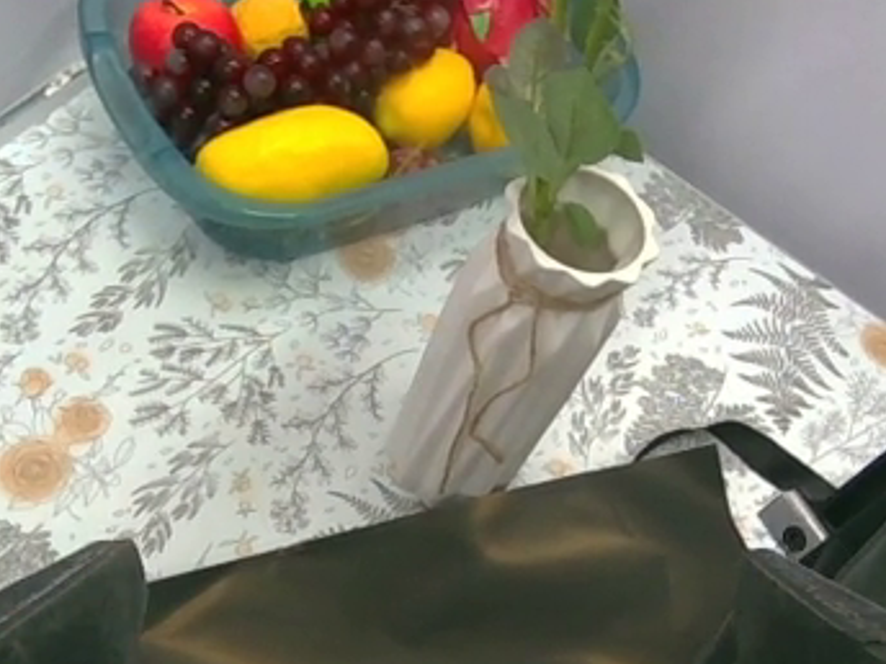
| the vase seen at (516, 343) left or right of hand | right |
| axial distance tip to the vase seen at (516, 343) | 9.9 inches |
